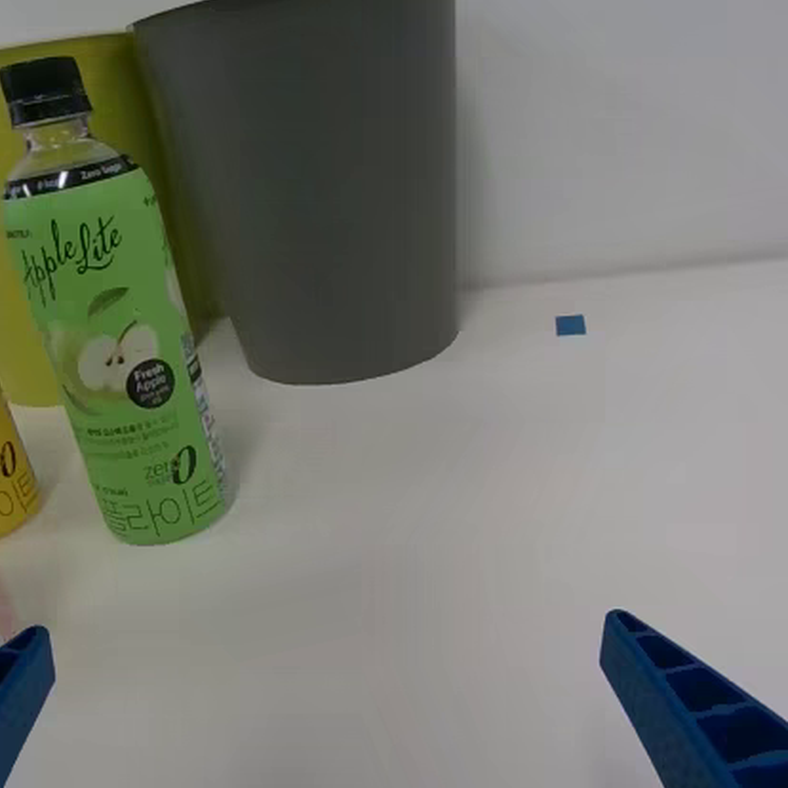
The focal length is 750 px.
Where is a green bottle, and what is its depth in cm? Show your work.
Location: (122, 358)
Opposite edges: (38, 64), (169, 543)
Apparent span = sqrt((169 - 38)^2 + (543 - 64)^2) = 497 px
Actual span ≈ 20.4 cm
Depth = focal length * actual span / apparent span = 750 * 20.4 / 497 = 30.8 cm
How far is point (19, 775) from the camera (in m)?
0.238
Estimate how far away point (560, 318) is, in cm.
52.2
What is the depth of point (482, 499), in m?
0.335
